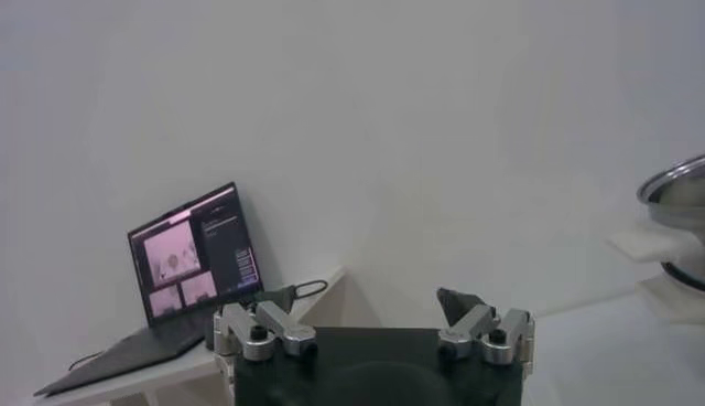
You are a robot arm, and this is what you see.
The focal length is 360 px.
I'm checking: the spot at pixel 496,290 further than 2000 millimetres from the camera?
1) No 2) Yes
1
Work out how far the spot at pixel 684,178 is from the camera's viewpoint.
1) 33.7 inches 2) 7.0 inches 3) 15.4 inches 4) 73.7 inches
3
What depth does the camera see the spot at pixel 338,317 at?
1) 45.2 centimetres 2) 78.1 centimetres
2
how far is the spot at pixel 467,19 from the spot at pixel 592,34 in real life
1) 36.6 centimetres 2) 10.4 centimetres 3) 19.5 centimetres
3
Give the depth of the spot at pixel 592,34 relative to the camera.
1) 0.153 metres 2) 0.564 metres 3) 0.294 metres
2
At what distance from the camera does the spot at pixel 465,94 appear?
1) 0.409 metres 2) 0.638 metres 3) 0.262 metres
2
